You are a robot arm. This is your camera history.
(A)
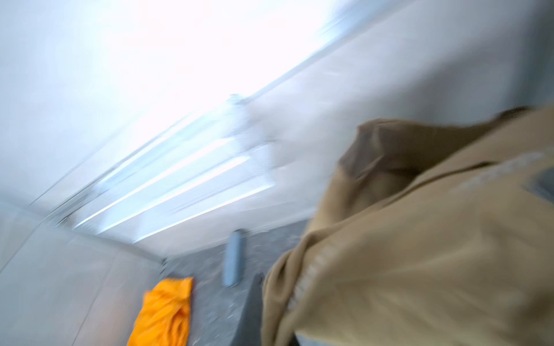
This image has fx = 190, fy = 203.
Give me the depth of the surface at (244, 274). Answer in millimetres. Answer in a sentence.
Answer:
Seen from the camera, the surface at (244, 274) lies at a depth of 615 millimetres.
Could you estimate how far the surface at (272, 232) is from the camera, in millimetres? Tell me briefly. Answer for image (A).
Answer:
The surface at (272, 232) sits 647 millimetres from the camera.
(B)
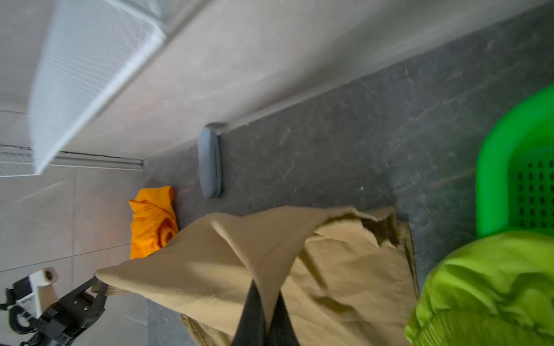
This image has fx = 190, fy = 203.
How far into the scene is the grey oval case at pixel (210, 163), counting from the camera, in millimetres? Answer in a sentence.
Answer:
The grey oval case at pixel (210, 163) lies at roughly 455 millimetres from the camera.
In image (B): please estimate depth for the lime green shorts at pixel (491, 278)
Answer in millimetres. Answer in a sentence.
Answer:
Relative to the camera, the lime green shorts at pixel (491, 278) sit at a depth of 143 millimetres.
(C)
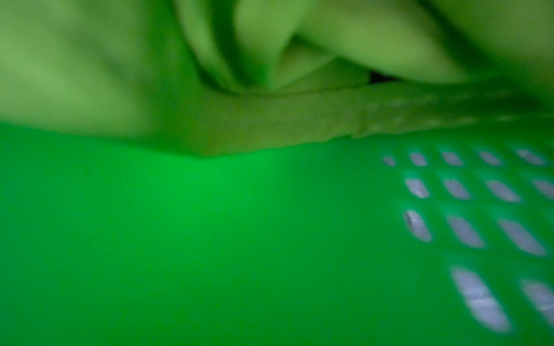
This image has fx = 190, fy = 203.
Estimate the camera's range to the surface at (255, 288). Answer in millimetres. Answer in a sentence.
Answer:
From the look of it, the surface at (255, 288) is 108 millimetres from the camera.
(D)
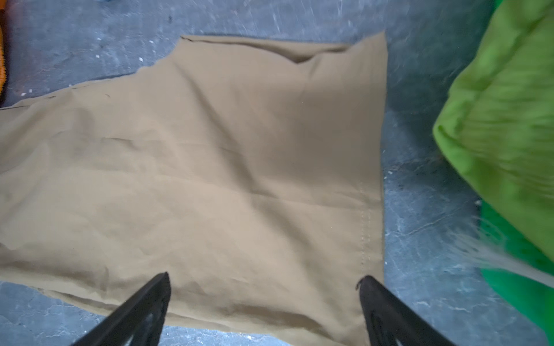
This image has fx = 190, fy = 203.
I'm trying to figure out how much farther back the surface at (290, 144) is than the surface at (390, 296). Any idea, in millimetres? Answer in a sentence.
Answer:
The range offset of the surface at (290, 144) beyond the surface at (390, 296) is 151 millimetres.
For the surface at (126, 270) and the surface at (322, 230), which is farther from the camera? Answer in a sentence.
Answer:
Of the surface at (126, 270) and the surface at (322, 230), the camera is farther from the surface at (126, 270).
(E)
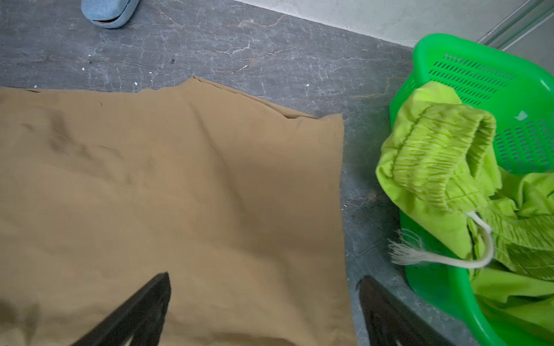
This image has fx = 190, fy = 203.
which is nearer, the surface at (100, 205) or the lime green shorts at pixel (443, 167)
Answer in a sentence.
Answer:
Of the surface at (100, 205) and the lime green shorts at pixel (443, 167), nearest the camera position is the lime green shorts at pixel (443, 167).
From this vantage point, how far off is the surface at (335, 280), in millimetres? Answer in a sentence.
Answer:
The photo places the surface at (335, 280) at a depth of 239 millimetres.
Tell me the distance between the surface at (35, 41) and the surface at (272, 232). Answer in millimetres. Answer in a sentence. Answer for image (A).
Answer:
Measured in 3D, the distance from the surface at (35, 41) to the surface at (272, 232) is 636 millimetres.
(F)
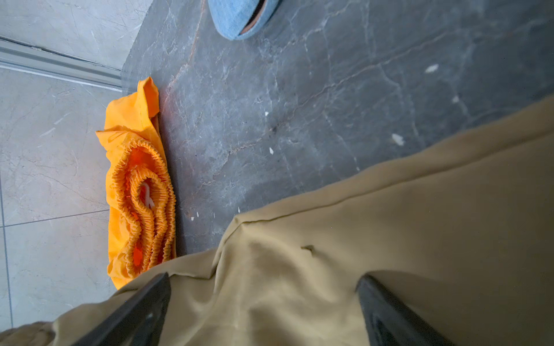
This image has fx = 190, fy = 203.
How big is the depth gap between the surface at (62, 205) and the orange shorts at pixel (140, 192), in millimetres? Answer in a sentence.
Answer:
Behind the orange shorts at pixel (140, 192), at a greater camera distance, sits the surface at (62, 205), by 159 millimetres.
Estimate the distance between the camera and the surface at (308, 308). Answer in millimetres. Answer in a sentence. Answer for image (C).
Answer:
From the lens, the surface at (308, 308) is about 98 millimetres away.
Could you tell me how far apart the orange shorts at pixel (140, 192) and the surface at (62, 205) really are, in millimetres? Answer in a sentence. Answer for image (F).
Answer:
The direct distance between the orange shorts at pixel (140, 192) and the surface at (62, 205) works out to 308 millimetres.
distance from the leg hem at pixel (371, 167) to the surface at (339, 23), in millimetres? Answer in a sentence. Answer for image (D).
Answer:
Taking depth into account, the leg hem at pixel (371, 167) and the surface at (339, 23) are 163 millimetres apart.
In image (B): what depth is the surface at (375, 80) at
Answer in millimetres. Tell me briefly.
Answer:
The surface at (375, 80) is at a depth of 292 millimetres.
